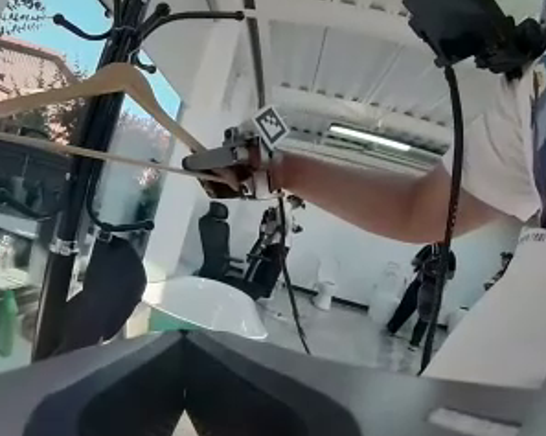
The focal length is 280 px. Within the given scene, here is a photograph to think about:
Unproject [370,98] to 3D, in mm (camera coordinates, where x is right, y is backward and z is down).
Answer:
(1222, -3264, -1392)

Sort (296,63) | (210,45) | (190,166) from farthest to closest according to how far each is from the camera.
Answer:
(296,63), (210,45), (190,166)

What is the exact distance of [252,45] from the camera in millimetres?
2404

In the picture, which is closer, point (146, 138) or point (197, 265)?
point (146, 138)

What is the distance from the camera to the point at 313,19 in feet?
6.327

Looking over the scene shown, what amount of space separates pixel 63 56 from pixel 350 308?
4506 millimetres

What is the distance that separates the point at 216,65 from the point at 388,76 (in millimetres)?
1841

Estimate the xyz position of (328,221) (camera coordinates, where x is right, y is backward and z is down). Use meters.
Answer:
(0.818, -4.266, 0.056)

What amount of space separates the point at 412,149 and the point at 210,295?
3.356 meters

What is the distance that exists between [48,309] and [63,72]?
1.004 metres

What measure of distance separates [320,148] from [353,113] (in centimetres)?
90.6

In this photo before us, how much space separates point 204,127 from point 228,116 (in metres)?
0.907

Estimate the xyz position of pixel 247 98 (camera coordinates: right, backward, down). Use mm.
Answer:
(-237, -2922, -1315)

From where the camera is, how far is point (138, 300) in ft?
1.450

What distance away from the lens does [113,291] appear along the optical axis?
0.399 m

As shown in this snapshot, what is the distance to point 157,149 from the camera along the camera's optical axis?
71.07 inches

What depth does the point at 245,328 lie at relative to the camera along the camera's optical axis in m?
1.434

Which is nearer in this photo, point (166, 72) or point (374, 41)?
point (166, 72)

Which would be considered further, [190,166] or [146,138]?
[146,138]

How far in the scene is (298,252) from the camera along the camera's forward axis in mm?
4314

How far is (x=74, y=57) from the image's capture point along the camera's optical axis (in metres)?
0.853

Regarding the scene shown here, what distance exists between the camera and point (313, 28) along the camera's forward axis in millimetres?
2197

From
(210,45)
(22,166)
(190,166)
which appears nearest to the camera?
(190,166)
